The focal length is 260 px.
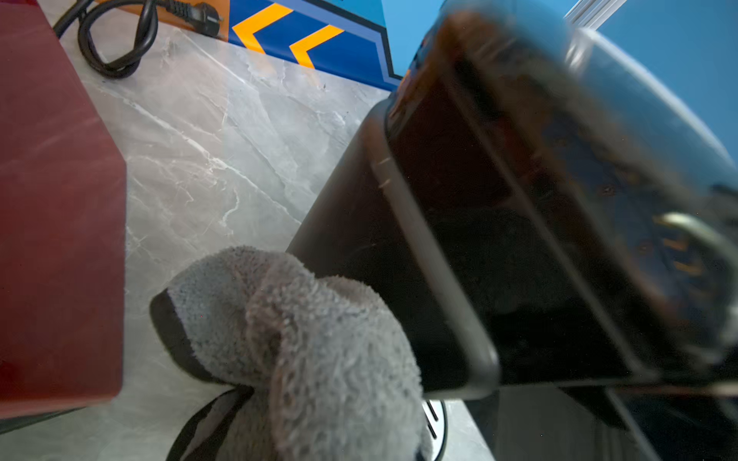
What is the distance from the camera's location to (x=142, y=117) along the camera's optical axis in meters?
0.256

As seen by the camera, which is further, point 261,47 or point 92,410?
point 261,47

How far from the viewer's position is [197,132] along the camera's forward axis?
277mm

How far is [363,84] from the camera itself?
18.68 inches

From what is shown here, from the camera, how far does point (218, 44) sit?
0.351 m

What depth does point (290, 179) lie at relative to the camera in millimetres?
303

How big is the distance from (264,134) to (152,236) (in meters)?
0.162

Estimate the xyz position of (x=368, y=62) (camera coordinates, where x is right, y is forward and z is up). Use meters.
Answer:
(0.014, 0.477, 0.285)

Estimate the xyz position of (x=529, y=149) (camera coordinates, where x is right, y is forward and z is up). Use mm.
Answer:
(40, 61, 17)

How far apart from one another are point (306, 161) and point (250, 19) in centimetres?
22.4

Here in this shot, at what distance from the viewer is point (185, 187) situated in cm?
24.5

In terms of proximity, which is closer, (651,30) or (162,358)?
(162,358)

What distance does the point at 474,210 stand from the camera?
6.9 centimetres

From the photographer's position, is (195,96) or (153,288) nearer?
(153,288)

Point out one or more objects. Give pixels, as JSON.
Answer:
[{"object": "grey cloth", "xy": [304, 339]}]

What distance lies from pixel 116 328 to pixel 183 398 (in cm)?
6.5

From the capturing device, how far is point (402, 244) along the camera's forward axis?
0.271 ft

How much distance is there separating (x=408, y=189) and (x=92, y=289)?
0.236 m
